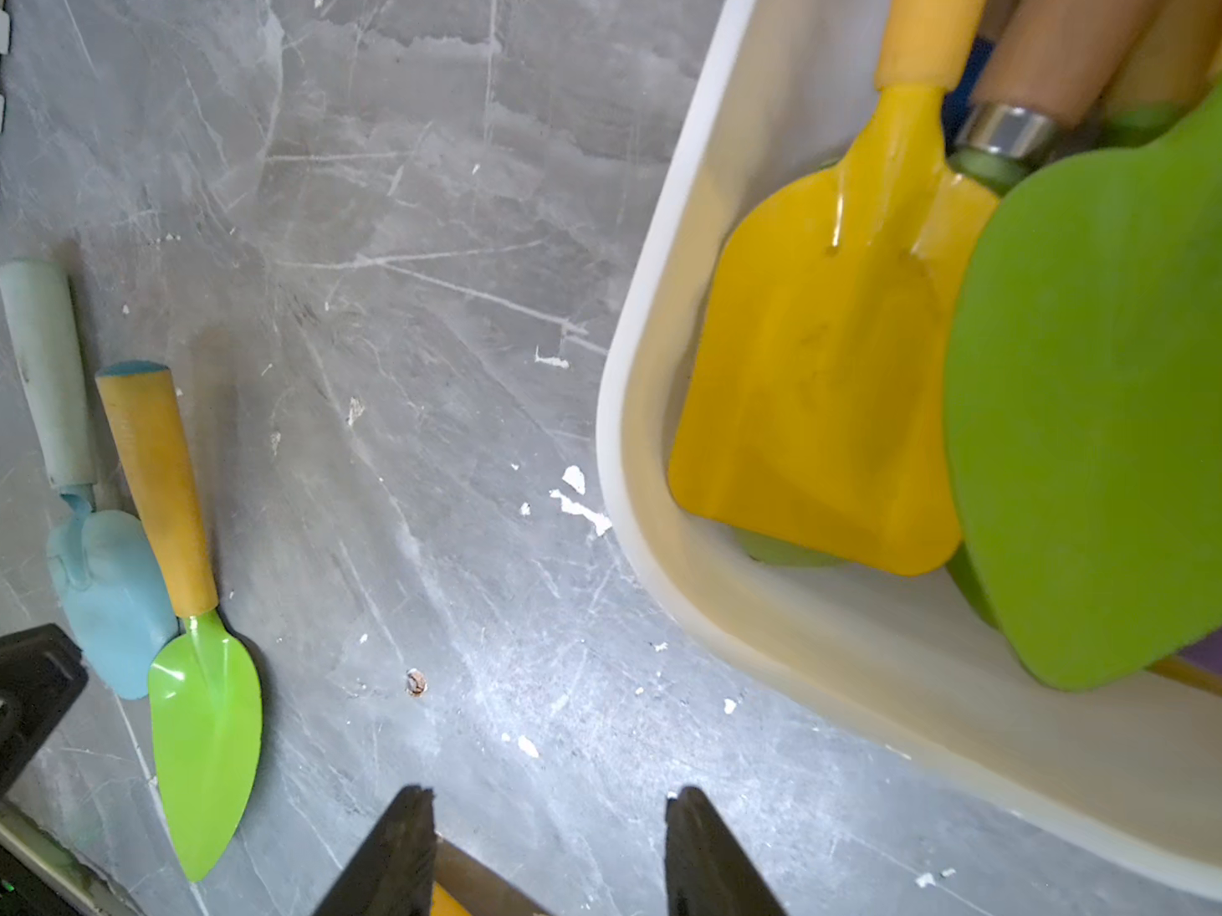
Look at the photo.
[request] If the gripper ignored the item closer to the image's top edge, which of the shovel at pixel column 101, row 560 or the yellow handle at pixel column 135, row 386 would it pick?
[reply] the shovel
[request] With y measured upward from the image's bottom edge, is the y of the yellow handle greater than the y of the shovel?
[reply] yes
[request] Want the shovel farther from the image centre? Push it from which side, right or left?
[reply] right
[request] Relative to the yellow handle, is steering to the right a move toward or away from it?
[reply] away from
